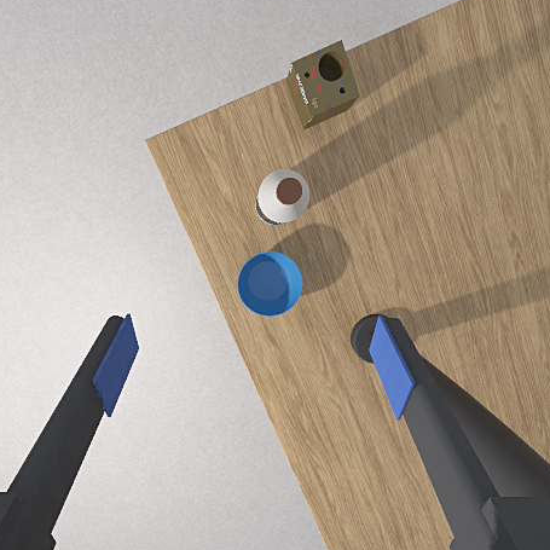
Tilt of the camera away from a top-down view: 9°
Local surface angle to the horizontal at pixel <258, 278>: 0°
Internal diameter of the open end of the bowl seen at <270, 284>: 0.104 m
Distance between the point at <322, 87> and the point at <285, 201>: 0.214 m
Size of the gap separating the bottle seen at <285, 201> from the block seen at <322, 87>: 0.090 m
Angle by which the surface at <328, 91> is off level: 0°
